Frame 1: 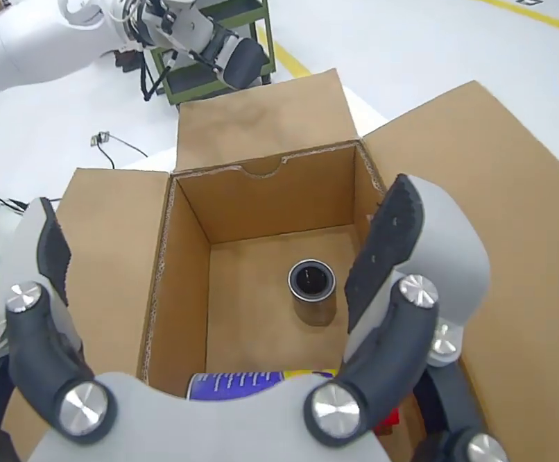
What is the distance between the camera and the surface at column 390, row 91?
I'd say 1.843 m.
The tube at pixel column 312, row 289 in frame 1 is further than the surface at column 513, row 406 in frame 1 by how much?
0.192 m farther.
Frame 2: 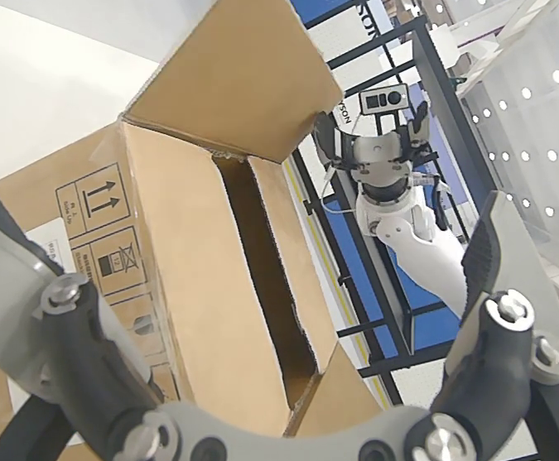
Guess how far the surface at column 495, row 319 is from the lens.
0.079 m or so.
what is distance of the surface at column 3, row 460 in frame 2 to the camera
0.076 m, roughly.
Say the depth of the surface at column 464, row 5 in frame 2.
I'd say 4.998 m.
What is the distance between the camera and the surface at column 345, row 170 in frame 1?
I'd say 0.424 m.
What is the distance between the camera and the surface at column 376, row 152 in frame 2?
That's 0.457 m.
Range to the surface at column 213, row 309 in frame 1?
Its depth is about 0.460 m.
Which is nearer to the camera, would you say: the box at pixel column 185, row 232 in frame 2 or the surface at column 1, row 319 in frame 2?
Looks like the surface at column 1, row 319 in frame 2.
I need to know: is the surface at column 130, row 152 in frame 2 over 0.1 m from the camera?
yes
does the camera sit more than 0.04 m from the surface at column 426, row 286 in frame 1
yes
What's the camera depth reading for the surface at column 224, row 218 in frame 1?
I'd say 0.478 m.
